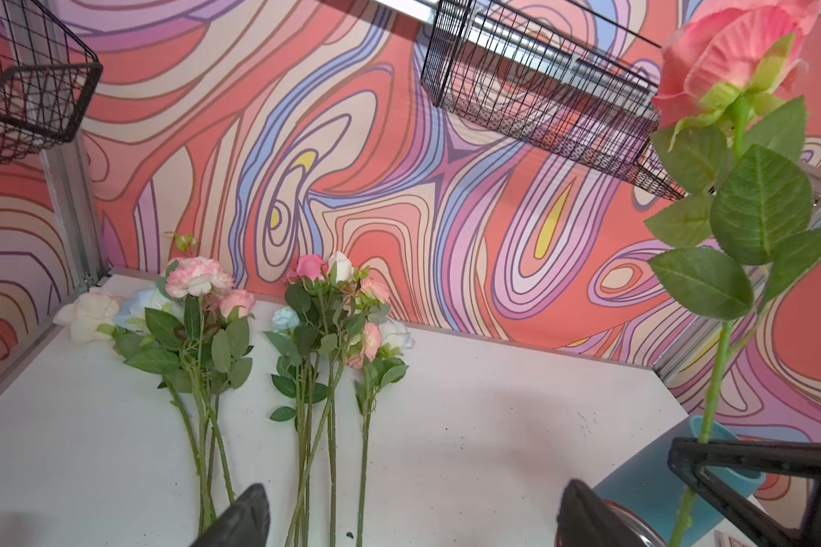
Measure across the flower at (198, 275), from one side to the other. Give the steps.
Real size ~ 5.1 cm
Opposite edges: (196, 257), (201, 295)
Apparent size = sqrt((201 - 196)**2 + (295 - 257)**2) = 38 px
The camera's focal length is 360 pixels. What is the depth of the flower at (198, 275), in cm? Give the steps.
Depth = focal length * real size / apparent size = 360 * 5.1 / 38 = 48.3 cm
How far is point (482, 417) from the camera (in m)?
0.572
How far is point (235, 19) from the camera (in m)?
0.433
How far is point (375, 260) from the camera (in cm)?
65.0
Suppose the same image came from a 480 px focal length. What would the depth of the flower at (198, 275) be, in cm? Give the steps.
Depth = focal length * real size / apparent size = 480 * 5.1 / 38 = 64.4 cm
